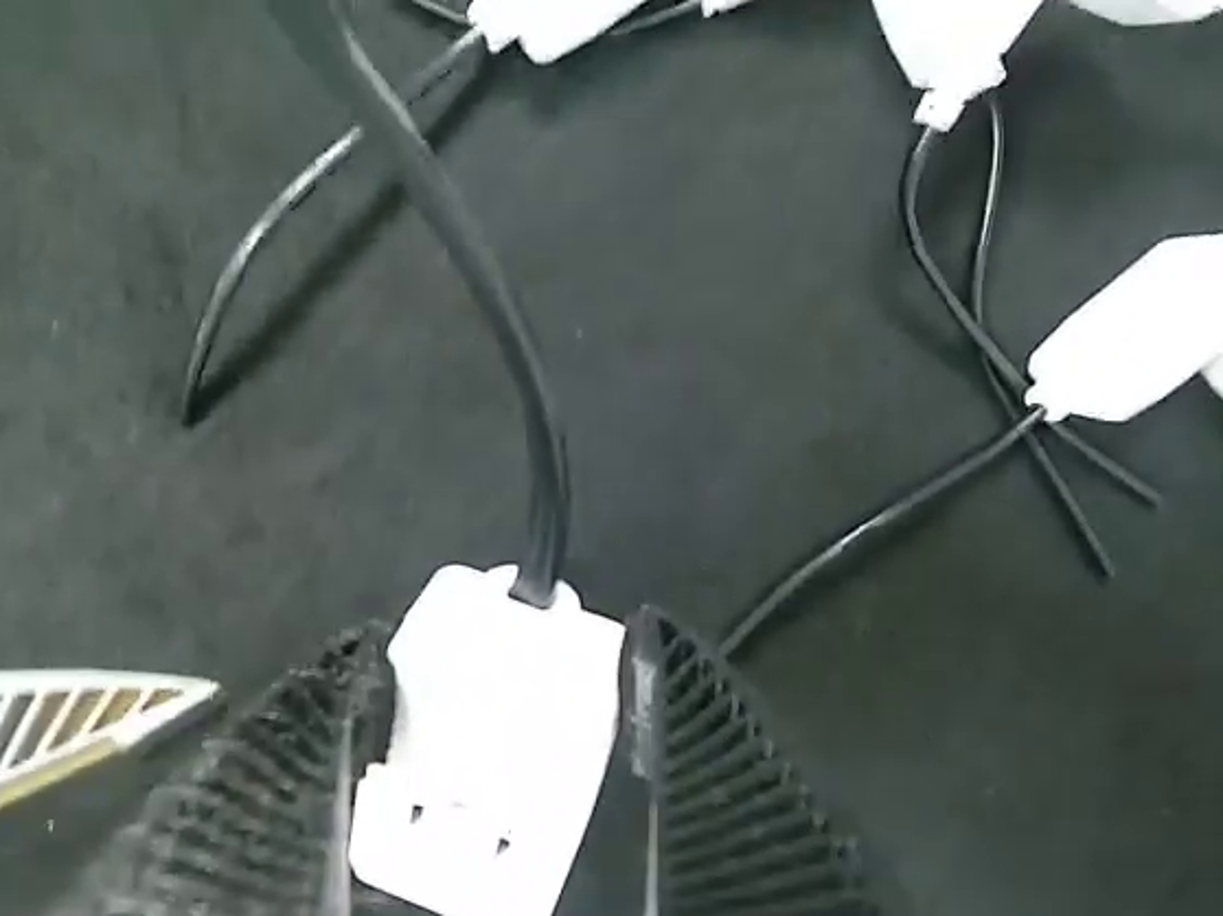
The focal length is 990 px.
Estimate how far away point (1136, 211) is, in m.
0.253
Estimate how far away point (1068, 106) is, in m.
0.250
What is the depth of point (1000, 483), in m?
0.259
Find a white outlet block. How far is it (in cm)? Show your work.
Pixel: (485, 757)
Opposite edges: (430, 910), (531, 608)
Span in the image = √((531 − 430)² + (910 − 608)²) = 318 px
Actual span ≈ 4.3 cm
Depth = focal length × actual span ÷ span in the image = 990 × 4.3 ÷ 318 = 13.4 cm
